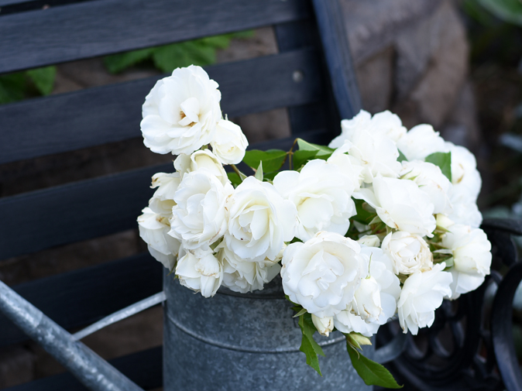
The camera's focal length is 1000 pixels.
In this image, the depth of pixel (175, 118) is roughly 83.8 cm.
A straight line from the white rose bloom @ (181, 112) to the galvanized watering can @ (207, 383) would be 26.6 cm long.
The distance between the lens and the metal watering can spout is 95.0 cm.
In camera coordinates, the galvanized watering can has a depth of 95.1 cm.
